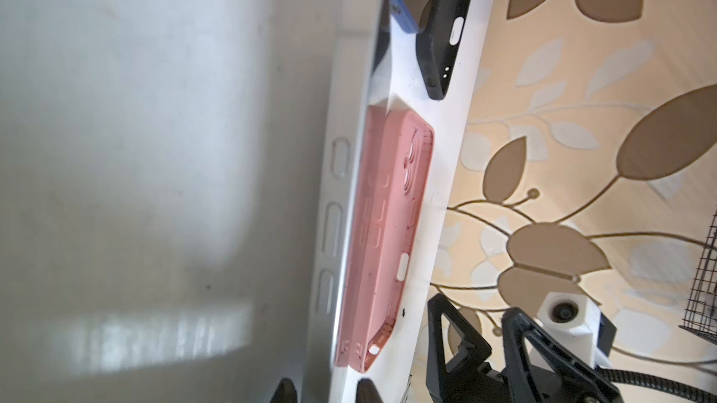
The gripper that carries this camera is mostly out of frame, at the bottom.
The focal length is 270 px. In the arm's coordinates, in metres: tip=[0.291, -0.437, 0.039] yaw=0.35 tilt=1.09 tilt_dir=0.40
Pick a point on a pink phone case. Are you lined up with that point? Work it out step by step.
Pink phone case: at (395, 155)
Going straight down, the gripper lands at: (280, 375)
Gap right in the picture: about 0.084 m
Gap up in the picture: about 0.065 m
Picture right, in the arm's axes = (cos(yaw), sin(yaw)) = (cos(0.35), sin(0.35)) = (0.939, 0.343)
Picture up, in the arm's axes = (-sin(yaw), cos(yaw)) = (-0.343, 0.939)
Move = gap right * picture right + gap up * picture up = 0.084 * (0.939, 0.343) + 0.065 * (-0.343, 0.939) = (0.057, 0.090) m
Target = tip + move = (0.291, -0.437) + (0.057, 0.090) = (0.348, -0.347) m
Distance to move = sqrt(0.057^2 + 0.090^2) = 0.107 m
Lined up (within 0.02 m)? 0.107 >= 0.02, so no
